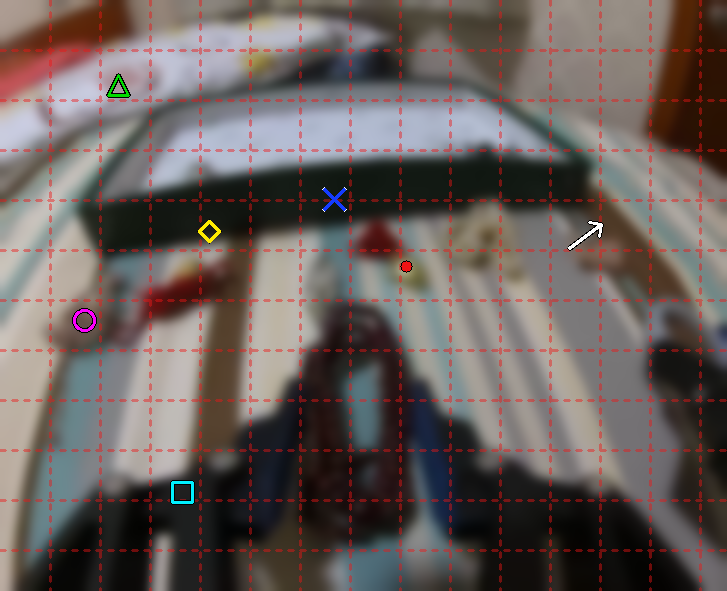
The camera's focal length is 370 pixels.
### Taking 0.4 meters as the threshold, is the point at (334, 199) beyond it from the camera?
No

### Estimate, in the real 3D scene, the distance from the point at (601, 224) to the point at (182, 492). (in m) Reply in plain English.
Estimated: 0.273 meters.

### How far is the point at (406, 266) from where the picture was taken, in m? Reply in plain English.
The depth is 0.171 meters.

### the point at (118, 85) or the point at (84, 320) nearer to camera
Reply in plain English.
The point at (84, 320) is closest.

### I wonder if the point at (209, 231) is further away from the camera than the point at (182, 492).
Yes

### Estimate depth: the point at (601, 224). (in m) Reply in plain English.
Approximately 0.218 meters.

